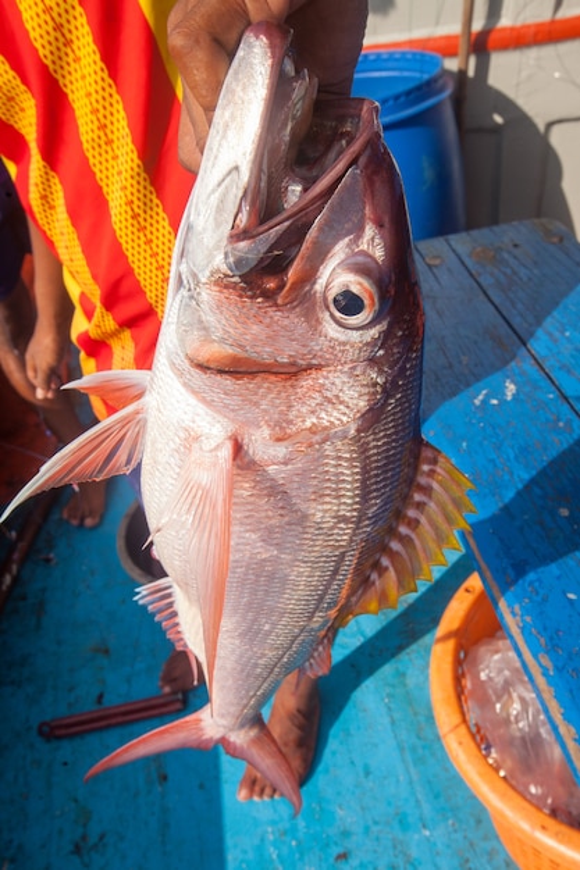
The blue plastic barrel vs point x=167, y=708, which is nearer the lens? Tell me briefly.
The closer one is point x=167, y=708.
Taking the metal rod on deck near x=113, y=716 as the reference, how far behind it is point x=490, y=111 in depth? Tell me briefly.
Roughly 1.32 metres.
Is point x=31, y=537 less than 5 metres from the camera?
yes
